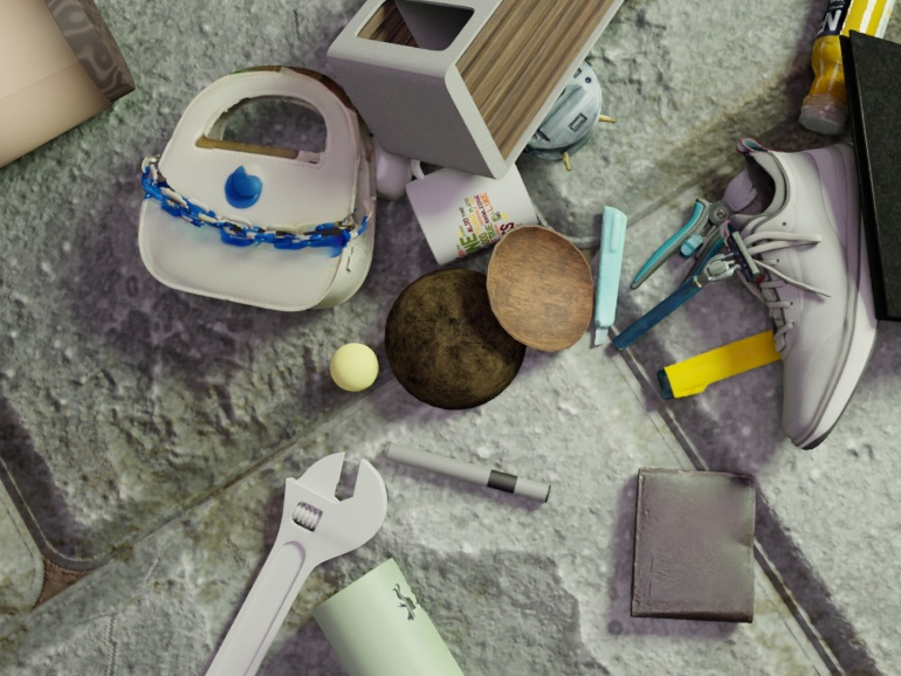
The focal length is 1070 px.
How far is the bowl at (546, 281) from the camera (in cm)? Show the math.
Edge pixels: (540, 225), (540, 351)
True size ≈ 10.4 cm
Size in the image = 351 - 225 = 126 px
Depth = focal length * true size / size in the image = 1070 * 10.4 / 126 = 88.3 cm
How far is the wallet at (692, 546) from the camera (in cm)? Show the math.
Edge pixels: (692, 471), (692, 620)
True size ≈ 12.1 cm
Size in the image = 620 - 471 = 149 px
Depth = focal length * true size / size in the image = 1070 * 12.1 / 149 = 86.9 cm
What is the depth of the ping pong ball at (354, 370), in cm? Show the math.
Edge pixels: (329, 367), (379, 367)
True size ≈ 4.2 cm
Size in the image = 379 - 329 = 50 px
Depth = focal length * true size / size in the image = 1070 * 4.2 / 50 = 89.9 cm
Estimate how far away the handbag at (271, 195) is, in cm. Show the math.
Edge pixels: (271, 65), (272, 310)
True size ≈ 19.9 cm
Size in the image = sqrt((272 - 271)^2 + (310 - 65)^2) = 245 px
Depth = focal length * true size / size in the image = 1070 * 19.9 / 245 = 86.9 cm
